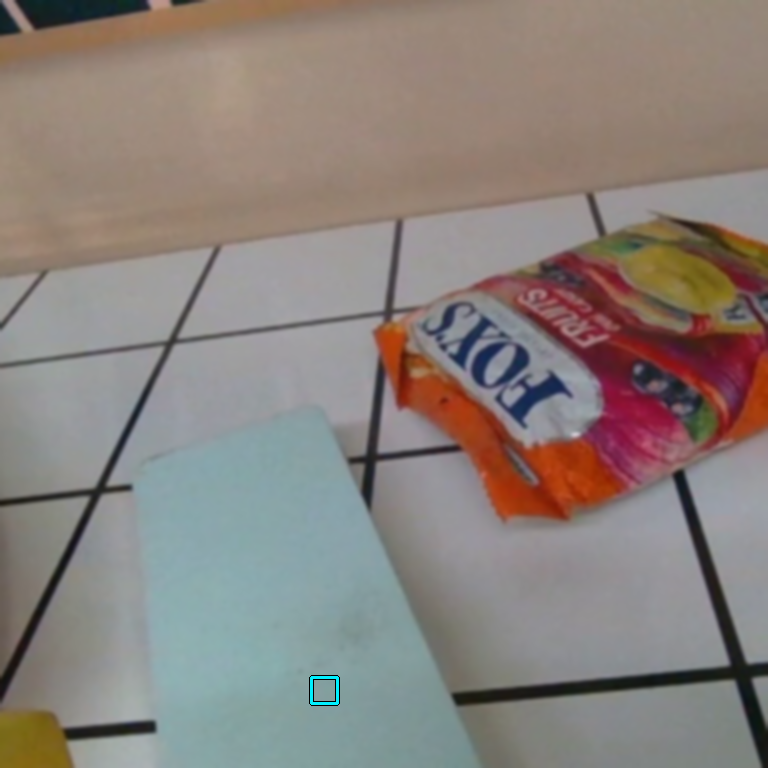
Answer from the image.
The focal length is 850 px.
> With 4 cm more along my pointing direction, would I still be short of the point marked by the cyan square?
yes
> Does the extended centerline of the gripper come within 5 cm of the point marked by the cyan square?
no
